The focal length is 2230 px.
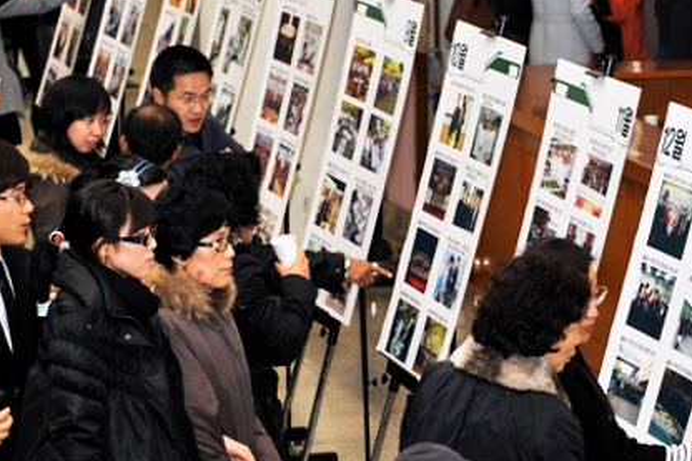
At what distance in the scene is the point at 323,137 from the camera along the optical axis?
10684 millimetres

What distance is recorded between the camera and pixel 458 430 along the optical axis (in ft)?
15.6

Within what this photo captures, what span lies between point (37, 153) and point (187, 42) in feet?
13.3

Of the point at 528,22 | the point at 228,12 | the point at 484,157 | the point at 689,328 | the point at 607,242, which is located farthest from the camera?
the point at 528,22

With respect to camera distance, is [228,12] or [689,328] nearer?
[689,328]

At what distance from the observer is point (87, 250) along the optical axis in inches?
203

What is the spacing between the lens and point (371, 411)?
9271mm

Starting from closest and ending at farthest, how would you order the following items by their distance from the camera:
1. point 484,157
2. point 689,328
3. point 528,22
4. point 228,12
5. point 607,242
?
point 689,328
point 484,157
point 607,242
point 228,12
point 528,22

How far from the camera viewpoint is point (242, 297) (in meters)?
6.07

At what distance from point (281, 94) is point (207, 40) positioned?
3376mm

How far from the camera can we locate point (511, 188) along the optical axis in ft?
31.6

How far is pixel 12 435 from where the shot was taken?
220 inches

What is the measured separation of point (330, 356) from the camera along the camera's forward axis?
292 inches

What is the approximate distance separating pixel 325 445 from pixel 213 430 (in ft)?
11.9

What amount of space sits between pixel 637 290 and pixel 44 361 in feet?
5.35

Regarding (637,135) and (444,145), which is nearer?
(444,145)

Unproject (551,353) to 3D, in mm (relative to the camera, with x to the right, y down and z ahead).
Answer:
(441, 264, 4776)

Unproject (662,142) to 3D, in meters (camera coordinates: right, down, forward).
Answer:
(0.83, -0.23, 5.87)

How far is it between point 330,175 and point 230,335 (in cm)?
288

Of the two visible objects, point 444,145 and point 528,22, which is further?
point 528,22

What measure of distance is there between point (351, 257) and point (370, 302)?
301cm

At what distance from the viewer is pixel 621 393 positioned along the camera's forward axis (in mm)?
5848

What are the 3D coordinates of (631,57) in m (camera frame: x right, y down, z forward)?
(1.69, -1.02, 13.24)
